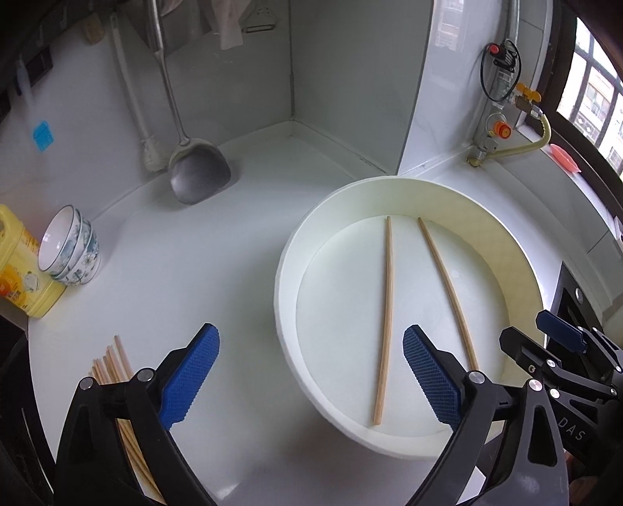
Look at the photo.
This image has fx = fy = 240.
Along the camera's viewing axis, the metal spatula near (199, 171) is 0.313 meters out.
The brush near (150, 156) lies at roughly 0.296 meters from the camera.
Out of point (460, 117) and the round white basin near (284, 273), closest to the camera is the round white basin near (284, 273).
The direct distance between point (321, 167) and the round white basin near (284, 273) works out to 0.267 meters.
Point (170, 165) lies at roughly 0.290 meters from the camera.
